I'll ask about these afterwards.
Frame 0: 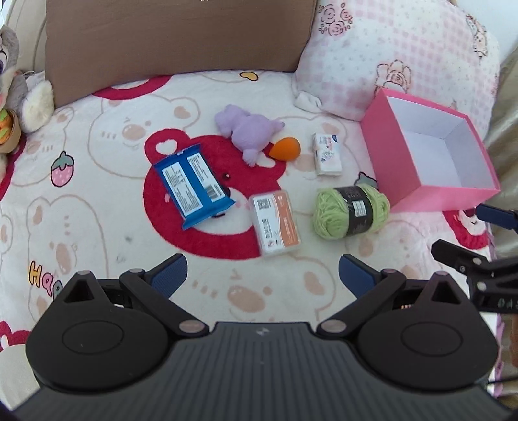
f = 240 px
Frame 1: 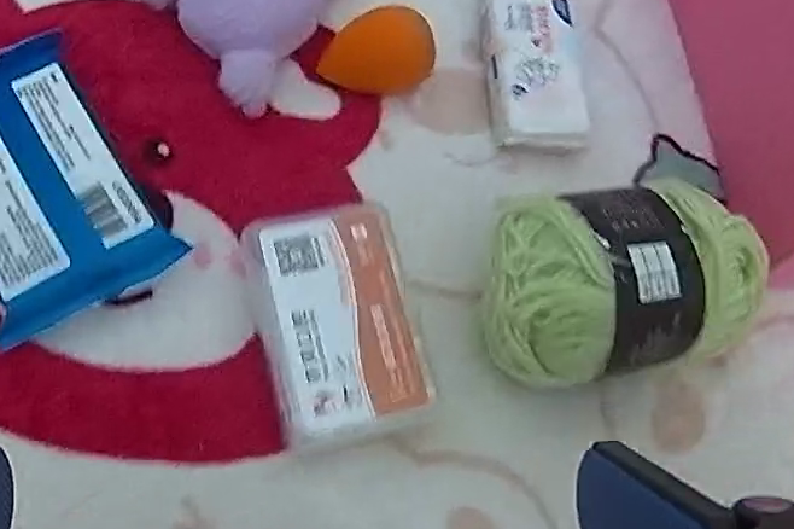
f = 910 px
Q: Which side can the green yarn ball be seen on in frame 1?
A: right
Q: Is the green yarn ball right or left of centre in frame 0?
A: right
